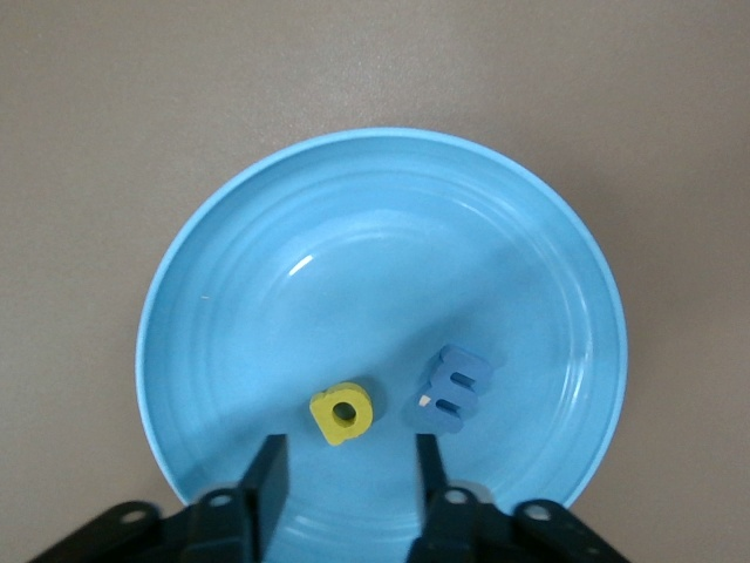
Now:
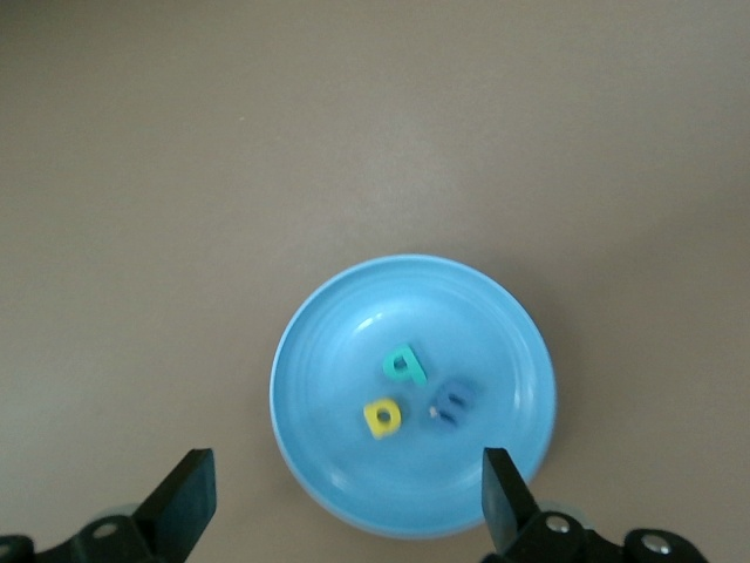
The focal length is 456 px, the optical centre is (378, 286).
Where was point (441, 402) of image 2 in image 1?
[437, 383]
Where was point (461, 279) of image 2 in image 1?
[472, 174]
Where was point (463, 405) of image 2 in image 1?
[473, 385]
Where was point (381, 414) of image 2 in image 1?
[339, 408]
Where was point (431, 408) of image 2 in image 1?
[421, 393]
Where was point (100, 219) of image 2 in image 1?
out of view
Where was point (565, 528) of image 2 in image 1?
on the gripper
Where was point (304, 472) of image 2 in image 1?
hidden
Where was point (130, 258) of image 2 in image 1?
out of view
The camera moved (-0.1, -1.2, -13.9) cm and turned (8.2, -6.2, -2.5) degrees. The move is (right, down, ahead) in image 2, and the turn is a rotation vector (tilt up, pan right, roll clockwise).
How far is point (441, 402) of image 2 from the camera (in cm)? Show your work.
Match in image 1: (437, 383)
Lens distortion: small
Without the rotation = (437, 383) rotated by (-8.2, 6.2, 2.5) degrees = (486, 460)
Shift in y = 460 - 402 = 58 px
Pixels from centre = 460 - 286 = 174 px
Depth = (focal length * move down - pixels from centre * move ahead) / shift = (456 * (-1.2) - 174 * (-13.9)) / 58 = (-547.2 - (-2418.6)) / 58 = 1871.4 / 58 = 32.3 cm
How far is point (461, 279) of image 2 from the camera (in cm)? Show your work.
Match in image 1: (472, 174)
Lens distortion: small
Without the rotation = (472, 174) rotated by (-8.2, 6.2, 2.5) degrees = (525, 244)
Shift in x = 525 - 461 = 64 px
Pixels from centre = 525 - 378 = 147 px
Depth = (focal length * move right - pixels from centre * move ahead) / shift = (456 * (-0.1) - 147 * (-13.9)) / 64 = (-45.6 - (-2043.3)) / 64 = 1997.7 / 64 = 31.2 cm
